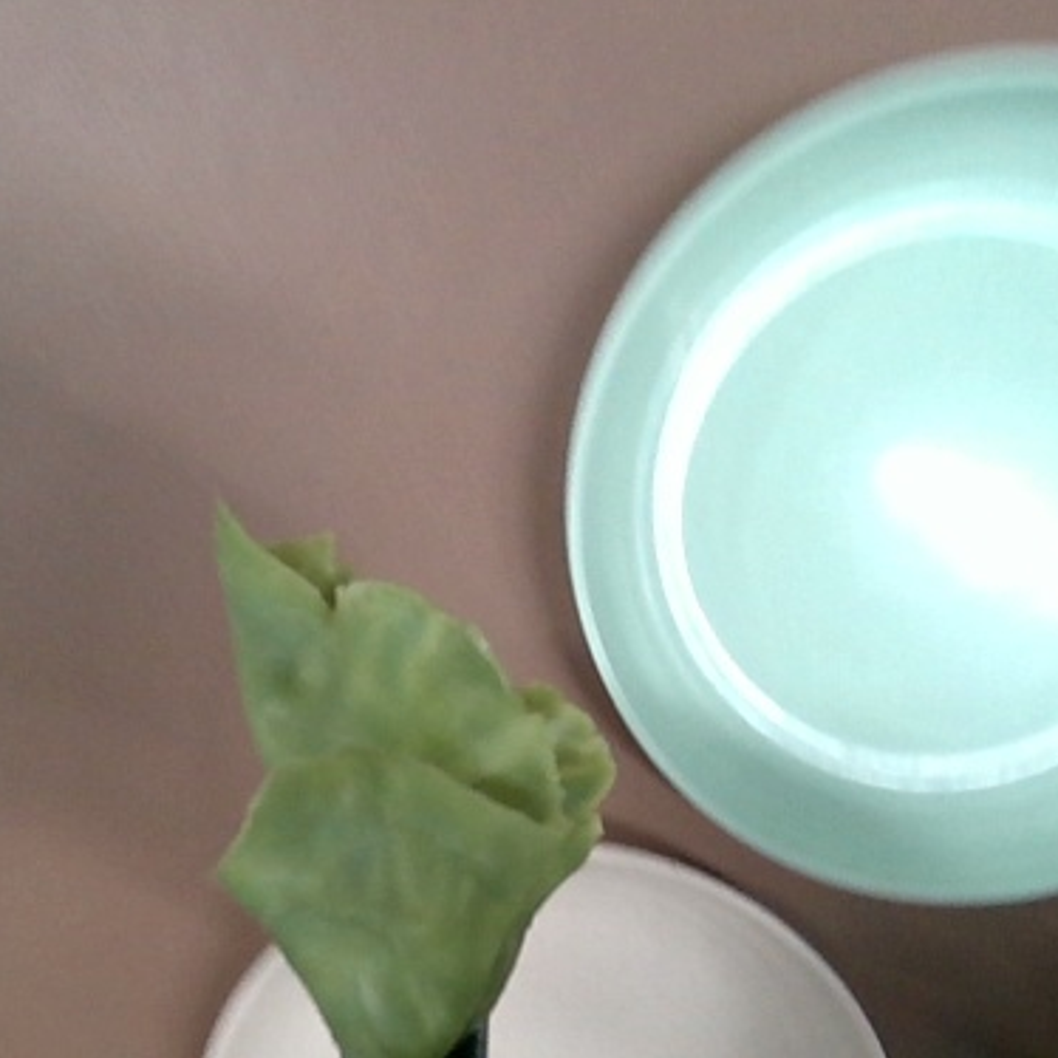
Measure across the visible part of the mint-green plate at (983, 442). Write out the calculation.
Real span ≈ 20.1 cm
Opposite edges: (981, 52), (981, 900)
Span in pixels = 900 - 52 = 848 px
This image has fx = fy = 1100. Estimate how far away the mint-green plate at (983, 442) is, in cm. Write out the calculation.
Depth = focal length × real span / span in pixels = 1100 × 20.1 / 848 = 26.1 cm
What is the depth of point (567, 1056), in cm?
31.9
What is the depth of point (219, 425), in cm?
29.1
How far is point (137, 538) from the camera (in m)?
0.298
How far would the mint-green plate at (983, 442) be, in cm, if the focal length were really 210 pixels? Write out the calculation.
Depth = focal length × real span / span in pixels = 210 × 20.1 / 848 = 5.0 cm
